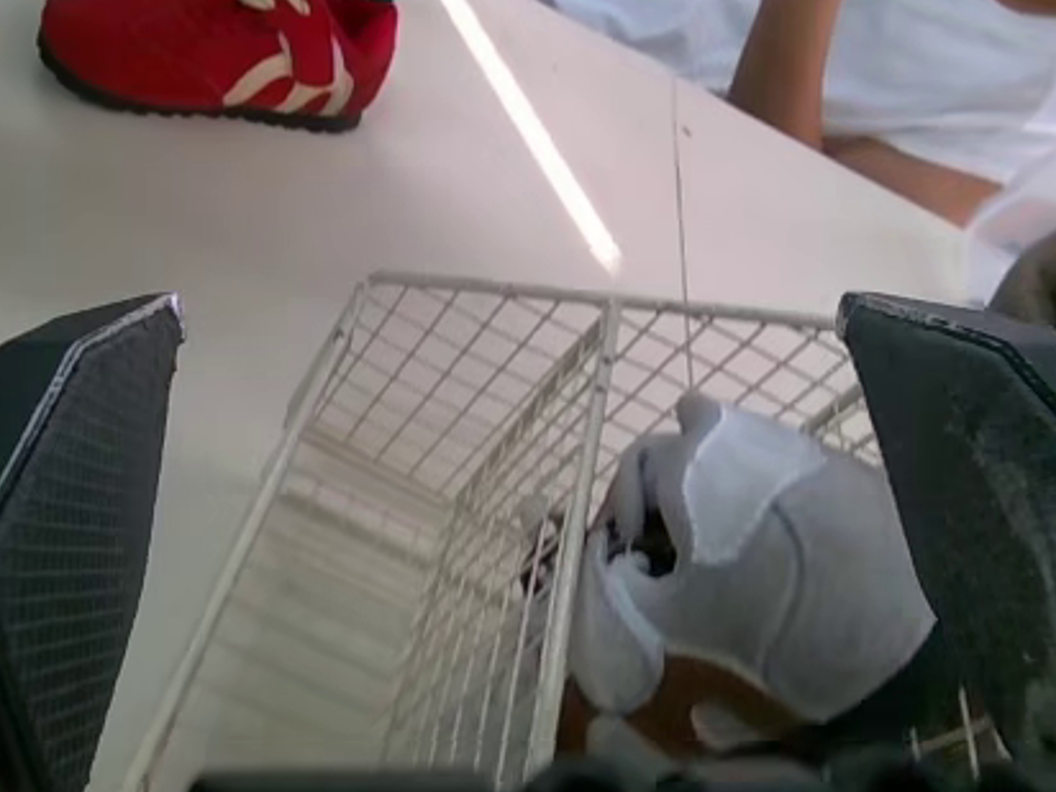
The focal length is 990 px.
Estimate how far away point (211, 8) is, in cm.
45.1
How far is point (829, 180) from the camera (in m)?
0.726
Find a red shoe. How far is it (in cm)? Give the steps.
Location: (265, 44)
Edges: (41, 17), (390, 53)
Size in the image = sqrt((390 - 41)^2 + (53 - 17)^2) = 351 px
Real size: about 15.8 cm
Distance = focal length * real size / size in the image = 990 * 15.8 / 351 = 44.6 cm
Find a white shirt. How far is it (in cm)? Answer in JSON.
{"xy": [977, 85], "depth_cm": 85.8}
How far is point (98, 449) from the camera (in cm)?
7.9
